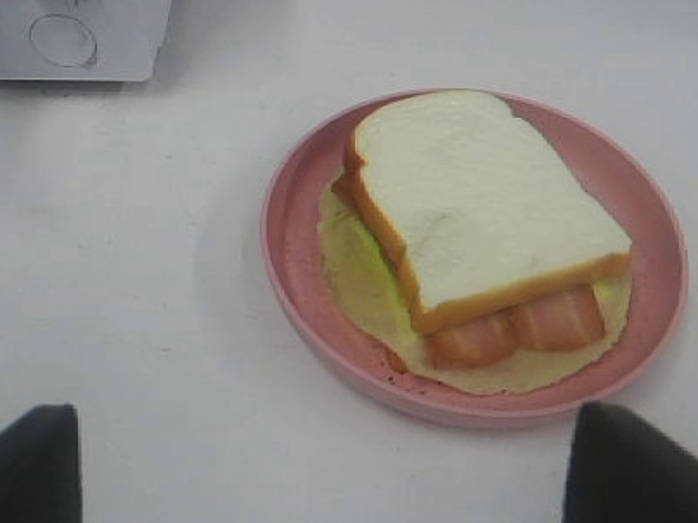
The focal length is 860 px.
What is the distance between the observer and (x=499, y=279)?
1.279ft

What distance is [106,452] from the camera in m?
0.39

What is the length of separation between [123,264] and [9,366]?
0.08m

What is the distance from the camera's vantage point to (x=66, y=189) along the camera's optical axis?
481mm

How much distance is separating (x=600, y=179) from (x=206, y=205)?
0.22 m

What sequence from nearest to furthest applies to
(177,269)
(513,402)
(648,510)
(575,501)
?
(648,510), (575,501), (513,402), (177,269)

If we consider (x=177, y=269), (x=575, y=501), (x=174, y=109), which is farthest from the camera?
(x=174, y=109)

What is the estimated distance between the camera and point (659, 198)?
452mm

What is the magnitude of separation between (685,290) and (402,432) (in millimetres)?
150

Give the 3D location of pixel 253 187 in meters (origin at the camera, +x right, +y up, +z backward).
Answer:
(-0.054, 0.042, -0.487)

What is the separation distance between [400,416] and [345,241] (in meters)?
0.09

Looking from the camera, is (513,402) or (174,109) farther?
(174,109)

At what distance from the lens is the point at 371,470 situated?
385 mm

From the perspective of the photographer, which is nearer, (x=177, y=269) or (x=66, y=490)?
(x=66, y=490)

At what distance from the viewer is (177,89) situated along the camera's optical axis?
1.756 feet

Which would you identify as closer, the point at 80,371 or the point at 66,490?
the point at 66,490

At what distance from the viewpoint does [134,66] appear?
50.1 centimetres

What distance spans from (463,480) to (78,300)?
0.21 meters

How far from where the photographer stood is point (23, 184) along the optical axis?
481mm

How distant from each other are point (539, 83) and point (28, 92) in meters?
0.32

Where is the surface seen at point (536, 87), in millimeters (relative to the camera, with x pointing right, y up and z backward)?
(118, 110, -551)

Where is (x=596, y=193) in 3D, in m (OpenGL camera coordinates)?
(0.134, 0.037, -0.474)

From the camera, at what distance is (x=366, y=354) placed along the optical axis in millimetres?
406
